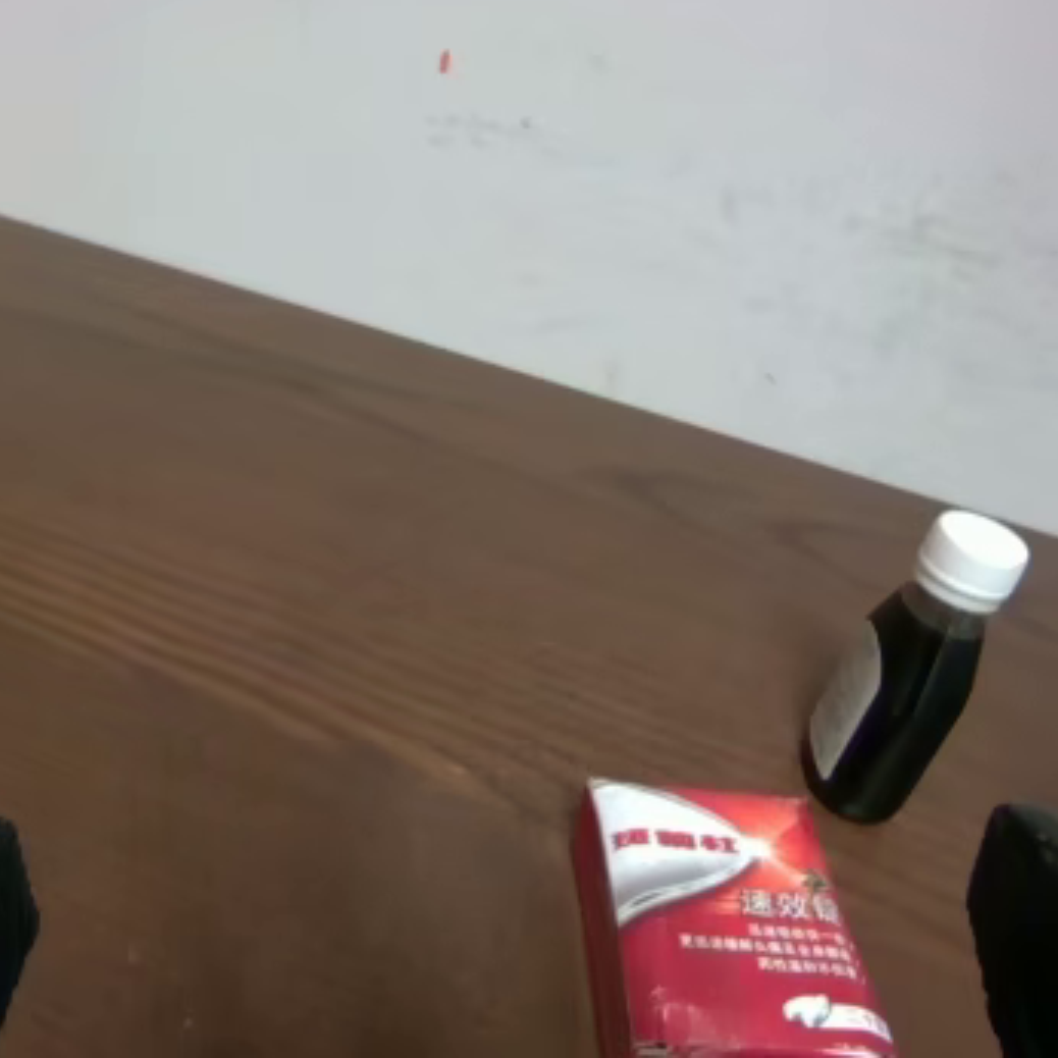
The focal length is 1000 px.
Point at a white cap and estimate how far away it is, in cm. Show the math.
Pixel: (970, 551)
Endpoints: (925, 539), (1012, 582)
Span in pixels = √((1012 - 925)² + (582 - 539)²) = 97 px
Real span ≈ 2.8 cm
Depth = focal length · real span / span in pixels = 1000 · 2.8 / 97 = 28.9 cm
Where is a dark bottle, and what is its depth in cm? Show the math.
Pixel: (903, 680)
Endpoints: (829, 805), (999, 526)
Span in pixels = √((999 - 829)² + (805 - 526)²) = 327 px
Real span ≈ 11.5 cm
Depth = focal length · real span / span in pixels = 1000 · 11.5 / 327 = 35.2 cm
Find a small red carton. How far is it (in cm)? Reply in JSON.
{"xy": [726, 961], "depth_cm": 24.8}
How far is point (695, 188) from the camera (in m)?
0.544
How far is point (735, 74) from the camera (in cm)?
51.4
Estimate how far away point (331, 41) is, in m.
0.562
